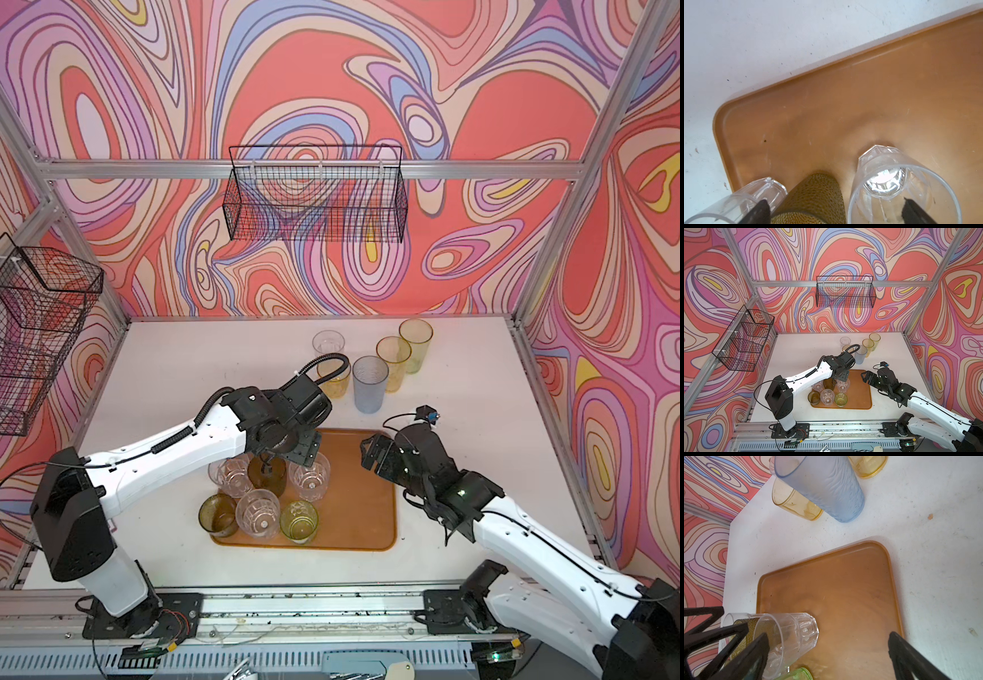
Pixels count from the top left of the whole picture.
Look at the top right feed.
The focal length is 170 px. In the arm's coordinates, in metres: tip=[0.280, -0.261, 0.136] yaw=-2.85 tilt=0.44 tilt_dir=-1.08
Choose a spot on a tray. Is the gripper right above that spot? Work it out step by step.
Tray: at (932, 98)
Going straight down, the gripper lands at: (843, 153)
Gap right in the image ≈ 0.107 m
Gap up in the image ≈ 0.066 m
Image right, in the arm's axes = (cos(yaw), sin(yaw)) = (cos(-2.85), sin(-2.85)) = (-0.958, -0.287)
Image up, in the arm's axes = (-sin(yaw), cos(yaw)) = (0.287, -0.958)
Move = gap right × image right + gap up × image up = 0.107 × (-0.958, -0.287) + 0.066 × (0.287, -0.958) = (-0.084, -0.094) m
Goal = tip + move = (0.280, -0.261) + (-0.084, -0.094) = (0.196, -0.355) m
Length of the move = √((-0.084)² + (-0.094)²) = 0.126 m
Lined up (within 0.02 m)? 0.126 ≥ 0.02, so no
